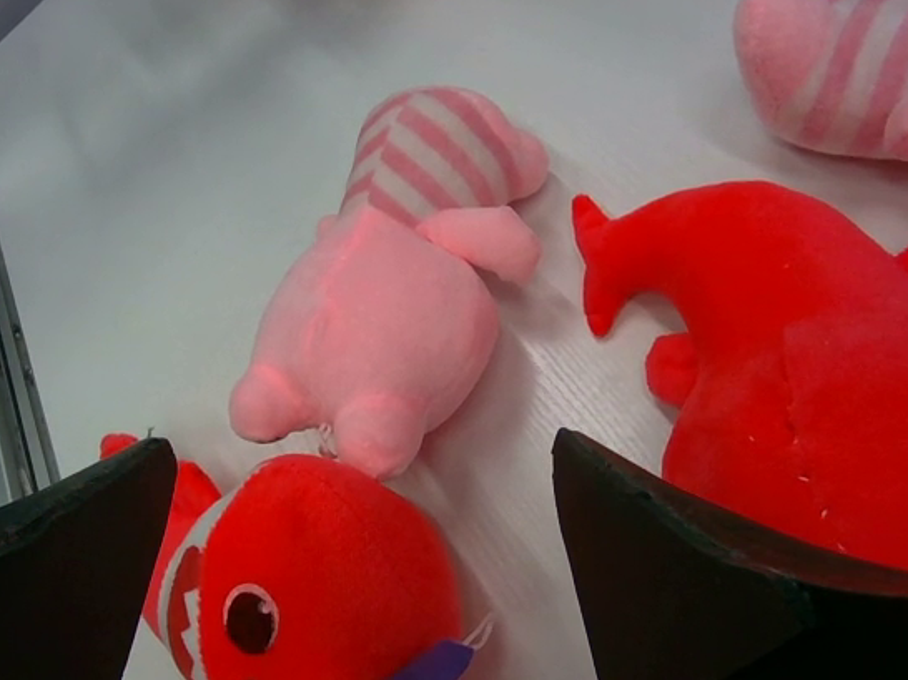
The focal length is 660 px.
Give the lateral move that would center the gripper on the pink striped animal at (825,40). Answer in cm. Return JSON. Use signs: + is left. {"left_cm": -17.0}
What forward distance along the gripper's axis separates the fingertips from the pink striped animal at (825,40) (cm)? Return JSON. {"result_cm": 16.6}
